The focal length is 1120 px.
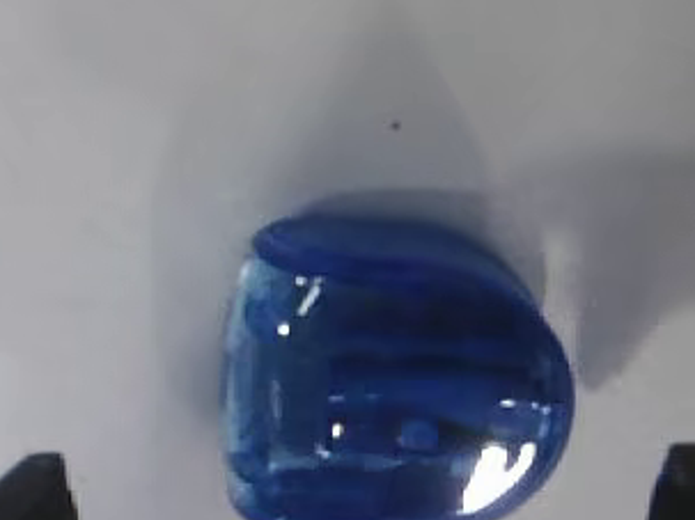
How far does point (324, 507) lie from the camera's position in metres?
0.132

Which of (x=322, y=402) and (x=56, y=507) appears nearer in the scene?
(x=56, y=507)

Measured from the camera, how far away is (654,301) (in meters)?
0.143

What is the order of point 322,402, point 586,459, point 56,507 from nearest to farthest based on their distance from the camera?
point 56,507 < point 322,402 < point 586,459

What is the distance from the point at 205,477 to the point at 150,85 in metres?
0.052

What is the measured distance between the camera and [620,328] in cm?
14.4

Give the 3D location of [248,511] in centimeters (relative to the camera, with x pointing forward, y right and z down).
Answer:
(13.3, -1.2, 3.0)

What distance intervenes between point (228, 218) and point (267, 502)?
35 mm

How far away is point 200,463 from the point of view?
0.487 ft

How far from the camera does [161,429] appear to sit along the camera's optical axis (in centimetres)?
14.7

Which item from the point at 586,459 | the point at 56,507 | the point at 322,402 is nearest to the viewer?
the point at 56,507

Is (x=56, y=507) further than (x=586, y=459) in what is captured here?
No

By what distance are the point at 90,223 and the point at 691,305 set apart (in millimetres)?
76

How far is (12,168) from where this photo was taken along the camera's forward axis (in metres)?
0.137

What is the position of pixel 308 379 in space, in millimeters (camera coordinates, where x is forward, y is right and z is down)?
(128, -4, 14)

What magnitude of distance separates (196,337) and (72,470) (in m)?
0.025

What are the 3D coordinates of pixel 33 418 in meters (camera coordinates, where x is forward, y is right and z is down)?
(0.146, -0.040, 0.020)

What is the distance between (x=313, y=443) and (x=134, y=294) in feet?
0.100

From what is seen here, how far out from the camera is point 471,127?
0.136m

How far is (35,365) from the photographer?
0.144 m

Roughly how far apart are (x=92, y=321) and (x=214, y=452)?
0.077 ft

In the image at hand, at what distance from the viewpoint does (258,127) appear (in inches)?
5.35
